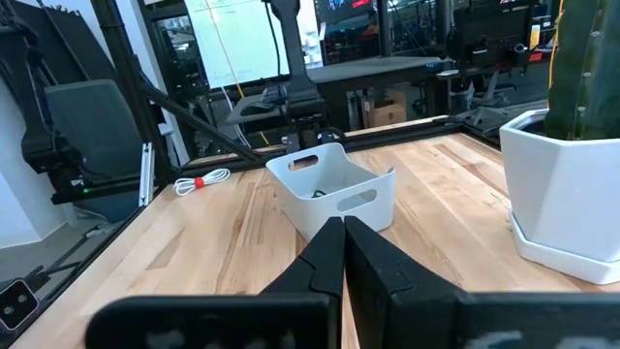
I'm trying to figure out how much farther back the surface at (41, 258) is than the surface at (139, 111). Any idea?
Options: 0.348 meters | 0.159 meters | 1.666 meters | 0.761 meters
1.666 meters
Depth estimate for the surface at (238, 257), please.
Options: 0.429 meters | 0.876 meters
0.429 meters
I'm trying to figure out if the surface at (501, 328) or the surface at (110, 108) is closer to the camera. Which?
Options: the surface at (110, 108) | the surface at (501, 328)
the surface at (501, 328)
